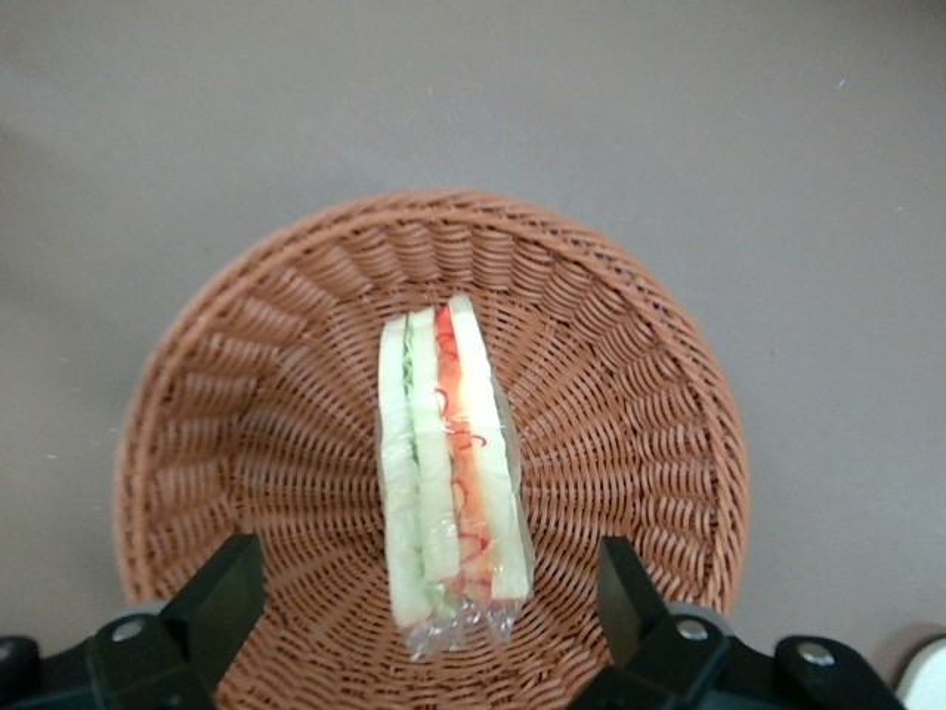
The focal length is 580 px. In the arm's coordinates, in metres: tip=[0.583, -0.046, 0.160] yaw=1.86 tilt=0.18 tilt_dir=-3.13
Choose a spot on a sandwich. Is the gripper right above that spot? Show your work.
Sandwich: pixel (447, 471)
Spot straight below the gripper: (437, 504)
Gap right in the image ≈ 0.003 m
Gap up in the image ≈ 0.012 m
Image right, in the arm's axes = (cos(yaw), sin(yaw)) = (cos(1.86), sin(1.86)) = (-0.285, 0.958)
Image up, in the arm's axes = (-sin(yaw), cos(yaw)) = (-0.958, -0.285)
Move = gap right · image right + gap up · image up = 0.003 · (-0.285, 0.958) + 0.012 · (-0.958, -0.285) = (-0.012, -0.001) m
New position = tip + move = (0.583, -0.046) + (-0.012, -0.001) = (0.571, -0.047) m
Length of the move = √((-0.012)² + (-0.001)²) = 0.012 m
Lined up (within 0.02 m)? 0.012 < 0.02, so yes
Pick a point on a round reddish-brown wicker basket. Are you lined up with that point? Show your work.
Round reddish-brown wicker basket: pixel (621, 372)
Spot straight below the gripper: (437, 504)
Gap right in the image ≈ 0.097 m
Gap up in the image ≈ 0.047 m
Image right, in the arm's axes = (cos(yaw), sin(yaw)) = (cos(1.86), sin(1.86)) = (-0.285, 0.958)
Image up, in the arm's axes = (-sin(yaw), cos(yaw)) = (-0.958, -0.285)
Move = gap right · image right + gap up · image up = 0.097 · (-0.285, 0.958) + 0.047 · (-0.958, -0.285) = (-0.073, 0.080) m
New position = tip + move = (0.583, -0.046) + (-0.073, 0.080) = (0.510, 0.034) m
Length of the move = √((-0.073)² + 0.080²) = 0.108 m
Lined up (within 0.02 m)? 0.108 ≥ 0.02, so no
